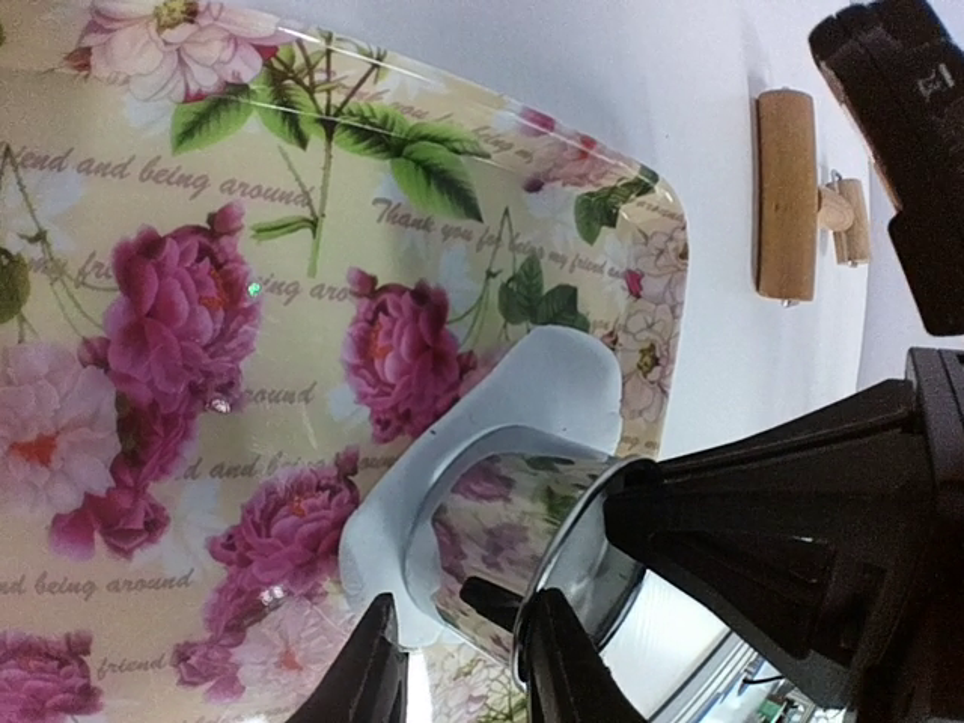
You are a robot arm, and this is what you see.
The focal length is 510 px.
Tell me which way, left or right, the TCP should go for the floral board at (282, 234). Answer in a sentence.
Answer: That's left.
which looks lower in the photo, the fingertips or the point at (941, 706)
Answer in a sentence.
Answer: The point at (941, 706) is lower in the photo.
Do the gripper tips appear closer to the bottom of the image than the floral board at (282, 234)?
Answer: Yes.
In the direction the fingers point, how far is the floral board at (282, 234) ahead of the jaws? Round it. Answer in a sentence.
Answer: That'd be 3 cm.
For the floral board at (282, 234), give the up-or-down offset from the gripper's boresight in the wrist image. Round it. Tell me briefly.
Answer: Roughly 7 cm up.
